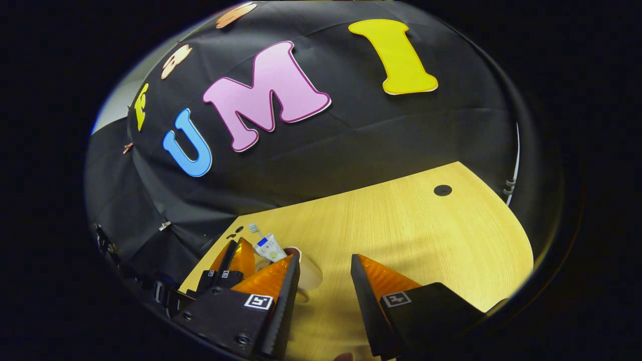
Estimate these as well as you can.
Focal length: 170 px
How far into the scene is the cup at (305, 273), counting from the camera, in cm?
25.3 cm.
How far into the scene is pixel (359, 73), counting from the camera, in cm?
31.3 cm.
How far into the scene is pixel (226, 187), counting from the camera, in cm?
64.8 cm.
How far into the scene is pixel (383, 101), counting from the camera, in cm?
35.3 cm.
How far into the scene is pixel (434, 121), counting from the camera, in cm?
35.2 cm.
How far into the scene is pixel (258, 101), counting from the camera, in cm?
38.9 cm.
